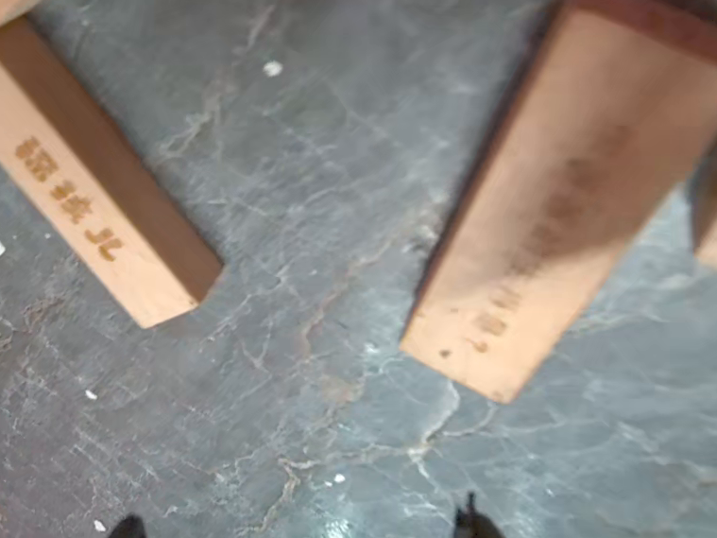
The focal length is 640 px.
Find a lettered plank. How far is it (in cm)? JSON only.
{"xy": [638, 84], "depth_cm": 8.9}
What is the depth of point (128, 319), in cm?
19.8
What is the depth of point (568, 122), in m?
0.096
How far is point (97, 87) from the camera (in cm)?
15.1
